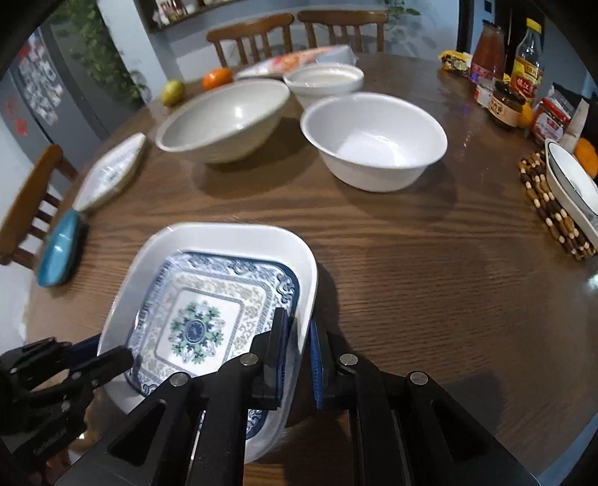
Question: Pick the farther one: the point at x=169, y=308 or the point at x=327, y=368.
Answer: The point at x=169, y=308.

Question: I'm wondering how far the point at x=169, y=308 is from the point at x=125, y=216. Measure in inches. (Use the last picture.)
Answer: About 6.5 in.

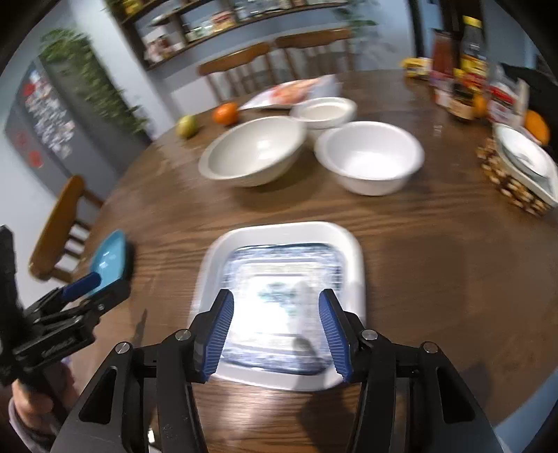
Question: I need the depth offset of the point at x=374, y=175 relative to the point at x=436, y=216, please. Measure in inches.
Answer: About 2.0 in.

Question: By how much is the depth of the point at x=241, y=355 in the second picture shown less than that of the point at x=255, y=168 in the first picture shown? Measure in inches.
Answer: 1.6 in.

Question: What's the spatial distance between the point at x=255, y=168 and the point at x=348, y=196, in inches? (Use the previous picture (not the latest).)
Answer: About 3.8 in.

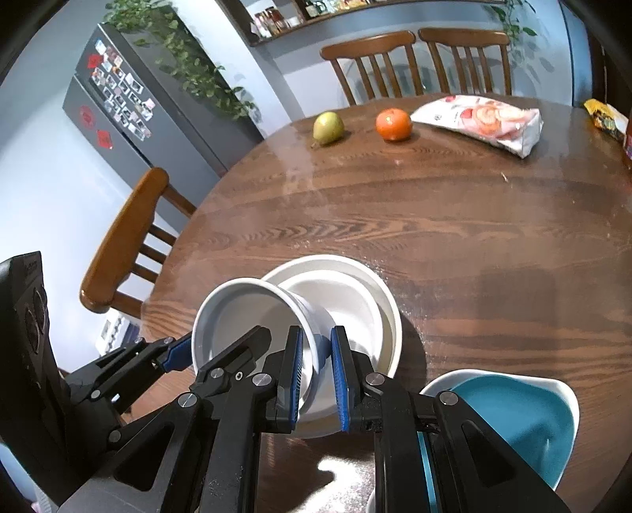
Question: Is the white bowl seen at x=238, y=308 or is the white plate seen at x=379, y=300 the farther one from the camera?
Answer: The white plate.

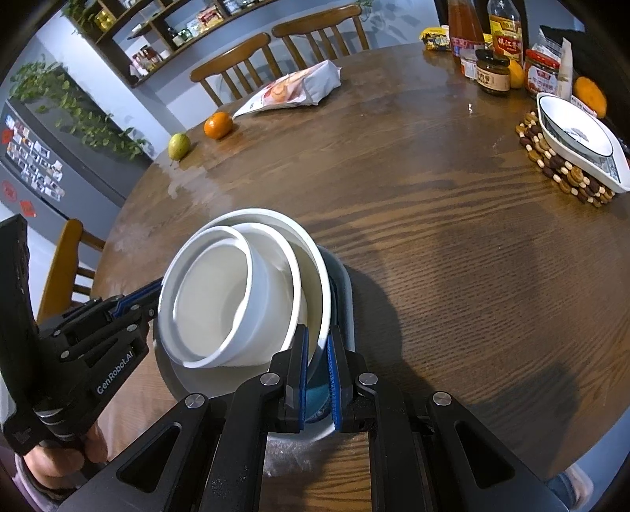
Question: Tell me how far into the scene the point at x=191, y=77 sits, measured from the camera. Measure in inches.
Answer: About 31.6 in.

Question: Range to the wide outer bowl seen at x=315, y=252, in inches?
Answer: About 5.0 in.

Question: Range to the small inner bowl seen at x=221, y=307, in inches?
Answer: About 6.6 in.

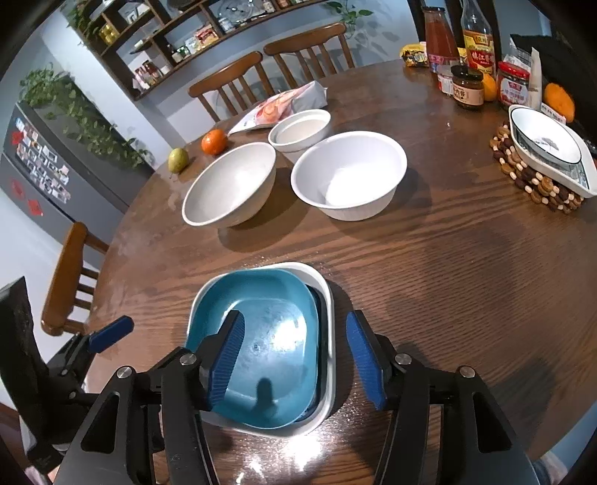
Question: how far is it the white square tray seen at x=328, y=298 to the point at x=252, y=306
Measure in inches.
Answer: About 3.0 in.

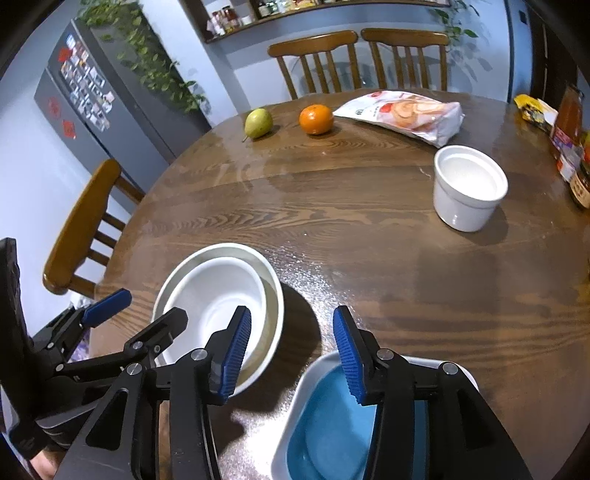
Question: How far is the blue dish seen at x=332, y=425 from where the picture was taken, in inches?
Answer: About 5.4 in.

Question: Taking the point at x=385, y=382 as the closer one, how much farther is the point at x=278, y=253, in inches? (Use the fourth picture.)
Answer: About 2.5 in.

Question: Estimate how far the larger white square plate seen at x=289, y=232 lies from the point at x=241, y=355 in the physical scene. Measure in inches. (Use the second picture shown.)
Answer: About 5.1 in.

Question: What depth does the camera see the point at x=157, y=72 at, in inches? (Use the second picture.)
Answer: About 37.7 in.

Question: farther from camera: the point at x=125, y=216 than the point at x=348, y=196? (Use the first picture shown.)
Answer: Yes.

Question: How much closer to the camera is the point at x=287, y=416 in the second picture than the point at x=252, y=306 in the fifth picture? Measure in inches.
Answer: 2.9 in.

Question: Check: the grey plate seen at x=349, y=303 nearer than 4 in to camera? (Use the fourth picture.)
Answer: No.

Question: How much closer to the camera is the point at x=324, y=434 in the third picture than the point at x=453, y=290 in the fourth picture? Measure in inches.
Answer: 1.2 in.

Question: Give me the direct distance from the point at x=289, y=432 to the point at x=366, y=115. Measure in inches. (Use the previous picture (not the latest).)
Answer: About 16.9 in.

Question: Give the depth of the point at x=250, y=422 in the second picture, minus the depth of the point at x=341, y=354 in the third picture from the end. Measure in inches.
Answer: 1.8 in.

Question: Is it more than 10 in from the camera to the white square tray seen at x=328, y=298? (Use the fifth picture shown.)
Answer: No.

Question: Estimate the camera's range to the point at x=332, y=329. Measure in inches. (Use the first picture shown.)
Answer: About 5.3 in.

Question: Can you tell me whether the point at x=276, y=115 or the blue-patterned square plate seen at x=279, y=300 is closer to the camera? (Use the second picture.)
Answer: The blue-patterned square plate seen at x=279, y=300.

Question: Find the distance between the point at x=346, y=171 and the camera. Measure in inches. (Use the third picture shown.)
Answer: About 13.8 in.

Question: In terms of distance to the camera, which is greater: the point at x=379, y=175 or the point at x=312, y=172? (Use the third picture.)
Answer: The point at x=312, y=172.

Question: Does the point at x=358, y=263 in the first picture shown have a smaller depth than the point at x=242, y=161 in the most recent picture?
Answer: Yes.

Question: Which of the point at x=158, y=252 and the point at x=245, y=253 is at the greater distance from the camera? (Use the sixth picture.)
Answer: The point at x=158, y=252.

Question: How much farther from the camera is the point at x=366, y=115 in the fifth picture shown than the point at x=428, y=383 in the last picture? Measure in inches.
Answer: 10.2 in.

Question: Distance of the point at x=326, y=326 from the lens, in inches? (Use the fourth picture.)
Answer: About 4.3 in.

